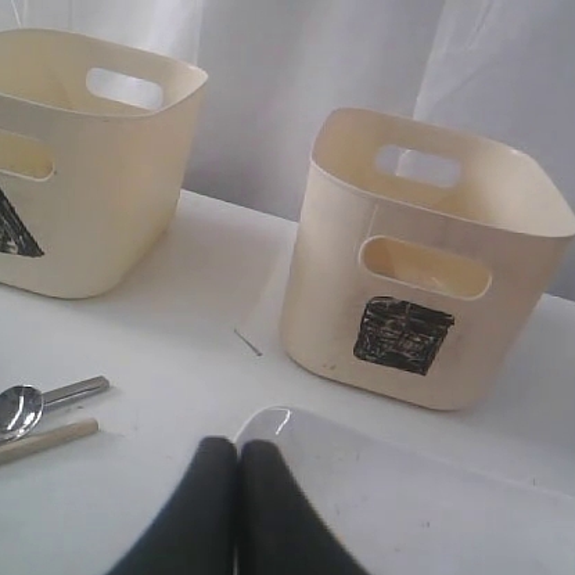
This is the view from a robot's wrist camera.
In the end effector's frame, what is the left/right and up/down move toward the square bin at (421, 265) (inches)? 4.9 in to the right / 2.4 in down
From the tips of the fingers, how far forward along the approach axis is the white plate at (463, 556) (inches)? approximately 7.8 in
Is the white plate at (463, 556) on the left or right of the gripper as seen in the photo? right
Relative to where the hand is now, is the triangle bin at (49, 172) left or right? left
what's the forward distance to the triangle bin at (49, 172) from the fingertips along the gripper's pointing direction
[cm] approximately 37.7 cm
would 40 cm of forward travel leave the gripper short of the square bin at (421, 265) no
